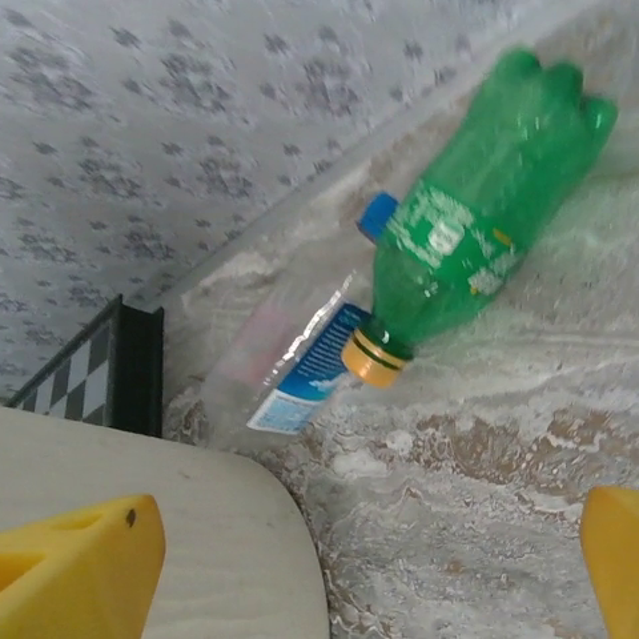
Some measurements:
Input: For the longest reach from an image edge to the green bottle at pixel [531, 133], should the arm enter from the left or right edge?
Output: left
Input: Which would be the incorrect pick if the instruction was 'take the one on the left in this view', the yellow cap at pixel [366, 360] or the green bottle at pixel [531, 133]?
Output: the green bottle
